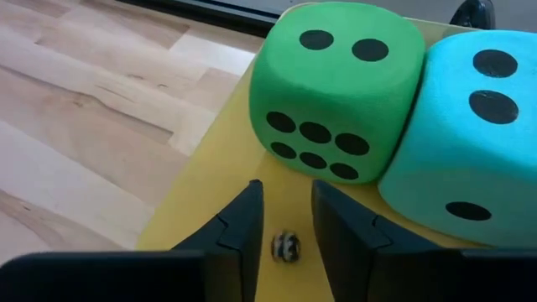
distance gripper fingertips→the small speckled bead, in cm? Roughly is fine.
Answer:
7 cm
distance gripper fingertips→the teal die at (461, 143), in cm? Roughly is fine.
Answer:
7 cm
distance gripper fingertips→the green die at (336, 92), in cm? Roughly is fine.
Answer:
5 cm
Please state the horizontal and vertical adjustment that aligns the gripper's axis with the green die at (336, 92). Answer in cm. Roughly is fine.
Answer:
right: 2 cm; up: 4 cm
